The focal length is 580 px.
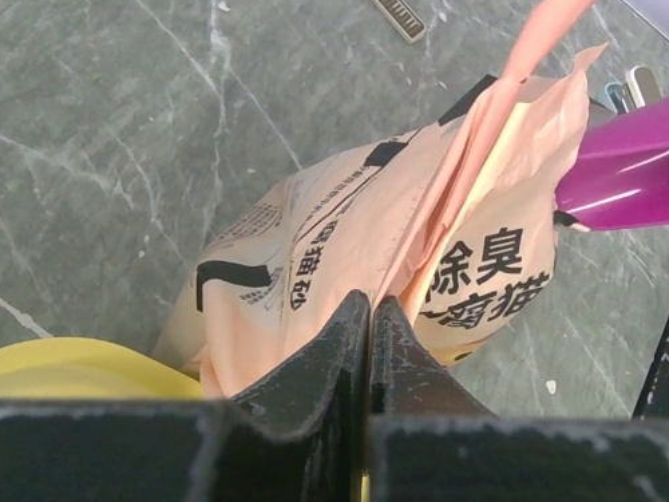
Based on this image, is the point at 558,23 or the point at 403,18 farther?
the point at 403,18

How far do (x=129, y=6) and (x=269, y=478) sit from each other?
46.0 cm

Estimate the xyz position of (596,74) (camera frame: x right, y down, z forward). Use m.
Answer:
(0.261, -0.176, 0.545)

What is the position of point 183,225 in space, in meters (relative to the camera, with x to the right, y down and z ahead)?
(-0.098, -0.017, 0.394)

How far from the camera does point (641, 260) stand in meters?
0.486

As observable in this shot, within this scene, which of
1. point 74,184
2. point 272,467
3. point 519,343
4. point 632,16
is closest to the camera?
point 272,467

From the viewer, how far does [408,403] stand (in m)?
0.079

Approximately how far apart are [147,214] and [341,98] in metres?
0.173

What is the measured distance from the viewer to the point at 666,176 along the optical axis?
0.212 meters

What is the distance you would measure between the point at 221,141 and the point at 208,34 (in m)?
0.091

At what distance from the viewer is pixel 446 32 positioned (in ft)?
1.668

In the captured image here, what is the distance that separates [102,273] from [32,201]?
2.43 inches

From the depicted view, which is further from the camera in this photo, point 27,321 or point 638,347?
point 638,347

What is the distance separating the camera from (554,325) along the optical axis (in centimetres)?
44.2

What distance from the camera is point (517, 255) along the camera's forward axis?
0.590 ft

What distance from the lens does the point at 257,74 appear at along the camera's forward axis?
0.445 meters

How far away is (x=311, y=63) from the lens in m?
0.460

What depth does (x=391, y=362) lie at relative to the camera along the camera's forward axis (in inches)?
3.78

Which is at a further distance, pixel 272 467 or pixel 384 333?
pixel 384 333

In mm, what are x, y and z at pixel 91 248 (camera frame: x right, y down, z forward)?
(-149, -2, 375)

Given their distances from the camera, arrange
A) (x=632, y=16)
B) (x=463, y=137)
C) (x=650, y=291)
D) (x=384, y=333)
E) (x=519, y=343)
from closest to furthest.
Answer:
(x=384, y=333) < (x=463, y=137) < (x=519, y=343) < (x=650, y=291) < (x=632, y=16)

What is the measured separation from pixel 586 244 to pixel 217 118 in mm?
317

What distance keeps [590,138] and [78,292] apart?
0.302 metres
